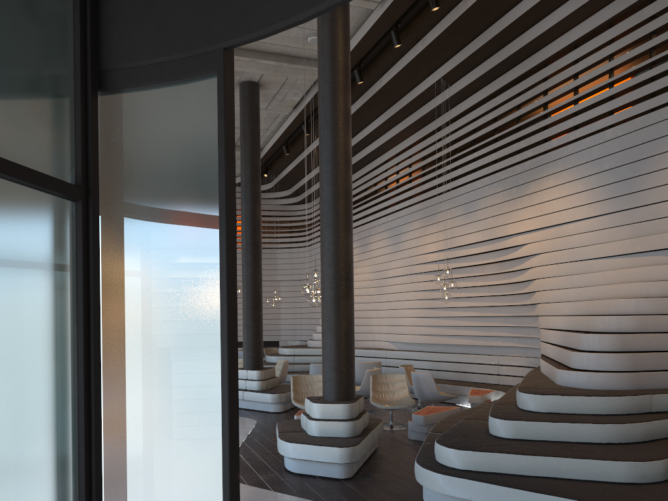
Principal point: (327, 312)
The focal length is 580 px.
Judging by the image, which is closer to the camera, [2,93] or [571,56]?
[2,93]

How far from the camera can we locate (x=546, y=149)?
815 centimetres

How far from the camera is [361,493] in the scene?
536 cm

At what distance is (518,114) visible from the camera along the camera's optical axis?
880 cm

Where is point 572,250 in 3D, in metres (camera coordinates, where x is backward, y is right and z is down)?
(-7.68, 3.27, -0.84)

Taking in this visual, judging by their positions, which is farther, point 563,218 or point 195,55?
point 563,218

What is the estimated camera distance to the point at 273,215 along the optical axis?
62.4ft

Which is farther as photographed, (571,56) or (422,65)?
(422,65)

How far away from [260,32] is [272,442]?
6.51m

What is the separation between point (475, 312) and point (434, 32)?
187 inches

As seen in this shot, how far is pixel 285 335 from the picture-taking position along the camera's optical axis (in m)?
19.0

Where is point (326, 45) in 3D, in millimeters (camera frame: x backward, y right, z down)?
(-6418, -9, -2984)

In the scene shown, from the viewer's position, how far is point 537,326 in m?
8.86

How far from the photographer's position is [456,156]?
10350mm

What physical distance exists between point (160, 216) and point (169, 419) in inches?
25.4

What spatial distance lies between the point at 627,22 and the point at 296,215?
13063 millimetres

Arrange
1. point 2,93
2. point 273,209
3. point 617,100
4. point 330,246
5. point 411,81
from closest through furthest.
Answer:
point 2,93
point 330,246
point 617,100
point 411,81
point 273,209

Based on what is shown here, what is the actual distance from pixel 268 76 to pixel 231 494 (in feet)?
32.6

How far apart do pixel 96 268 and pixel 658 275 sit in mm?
6209

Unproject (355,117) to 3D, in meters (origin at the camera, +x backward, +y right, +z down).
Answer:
(-11.87, 0.59, -4.04)

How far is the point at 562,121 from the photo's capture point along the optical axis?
803 centimetres

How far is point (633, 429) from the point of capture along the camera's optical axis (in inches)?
188

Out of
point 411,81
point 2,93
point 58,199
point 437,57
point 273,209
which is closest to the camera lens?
point 2,93
